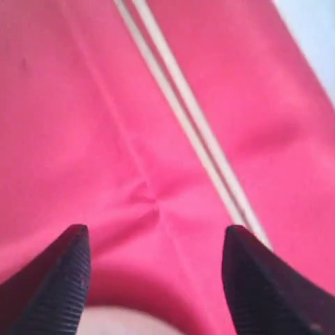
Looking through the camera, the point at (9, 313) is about 0.07 m away.
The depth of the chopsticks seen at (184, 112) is 0.21 m.
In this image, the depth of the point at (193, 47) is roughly 0.21 m.
